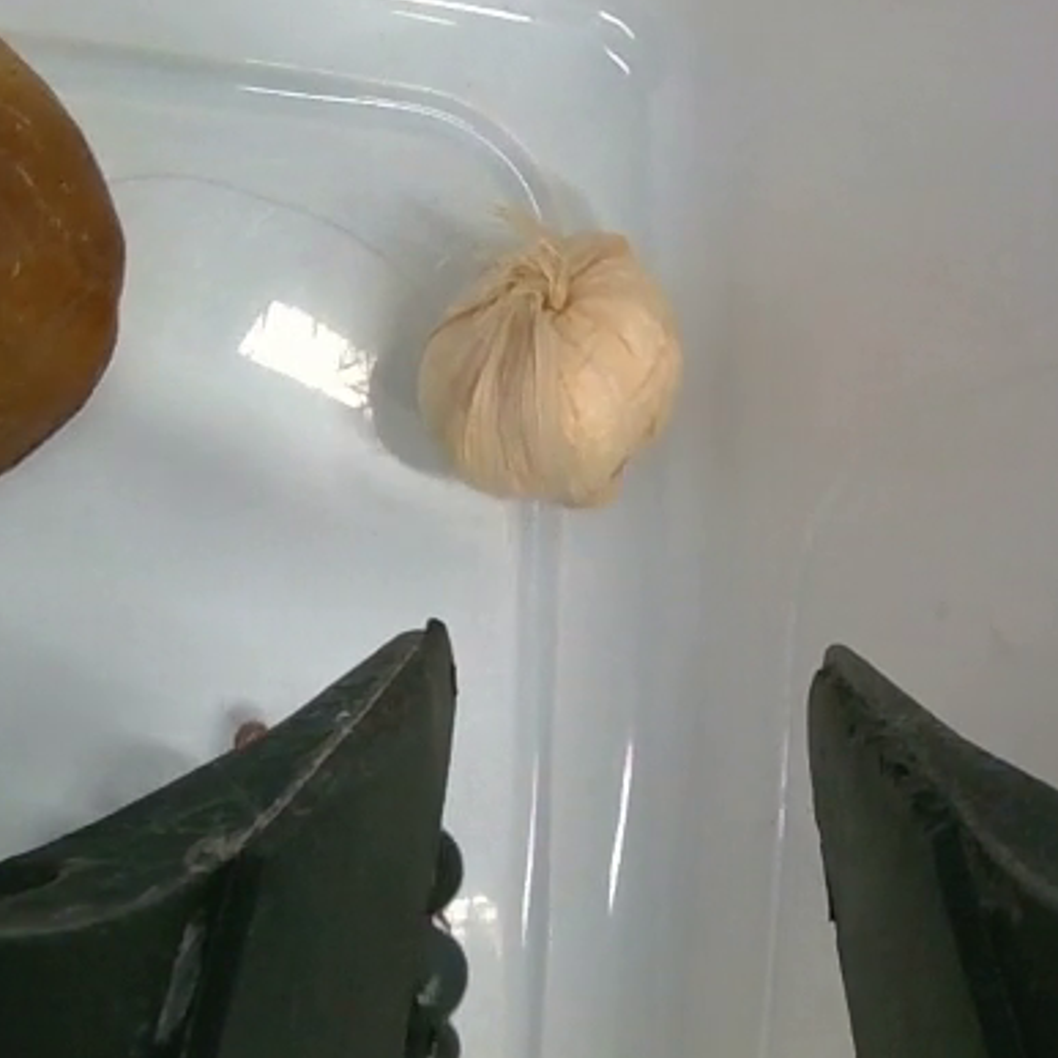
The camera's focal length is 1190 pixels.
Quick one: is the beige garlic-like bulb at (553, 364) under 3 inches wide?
Yes
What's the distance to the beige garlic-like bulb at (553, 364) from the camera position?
Roughly 0.194 metres from the viewpoint.
